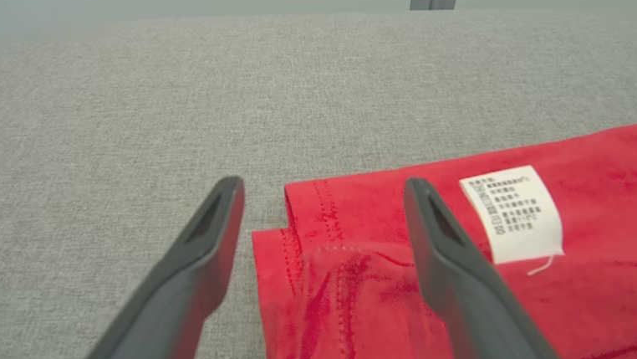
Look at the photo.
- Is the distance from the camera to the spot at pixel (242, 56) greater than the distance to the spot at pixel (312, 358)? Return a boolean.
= true
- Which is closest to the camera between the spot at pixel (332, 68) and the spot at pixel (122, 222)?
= spot at pixel (122, 222)
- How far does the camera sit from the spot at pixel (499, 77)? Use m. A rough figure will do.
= 0.27
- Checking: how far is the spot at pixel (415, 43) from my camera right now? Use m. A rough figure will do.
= 0.31
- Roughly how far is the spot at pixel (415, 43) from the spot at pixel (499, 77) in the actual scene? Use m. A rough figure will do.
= 0.07
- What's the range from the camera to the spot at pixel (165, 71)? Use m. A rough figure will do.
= 0.28
